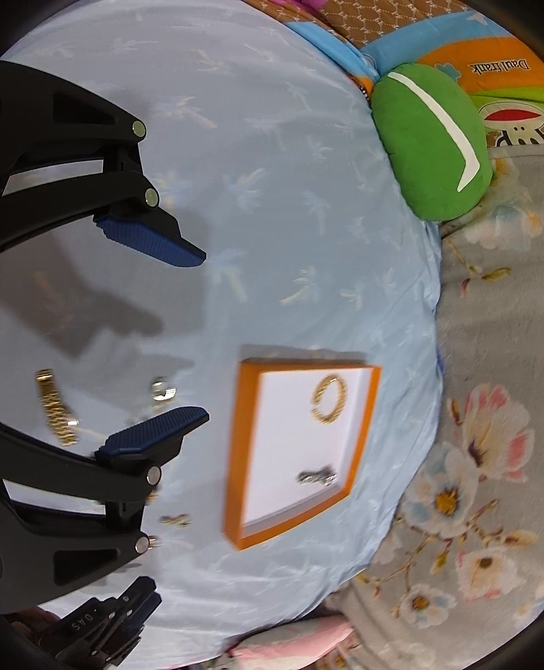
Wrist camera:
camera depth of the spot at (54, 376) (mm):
124
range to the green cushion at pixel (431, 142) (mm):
304
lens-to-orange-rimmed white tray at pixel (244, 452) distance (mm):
202
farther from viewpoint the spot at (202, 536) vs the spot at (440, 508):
spot at (440, 508)
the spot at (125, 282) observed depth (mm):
152
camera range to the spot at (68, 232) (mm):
120
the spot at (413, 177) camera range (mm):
366
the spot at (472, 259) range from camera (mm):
406
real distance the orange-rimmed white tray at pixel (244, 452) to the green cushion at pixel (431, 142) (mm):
562
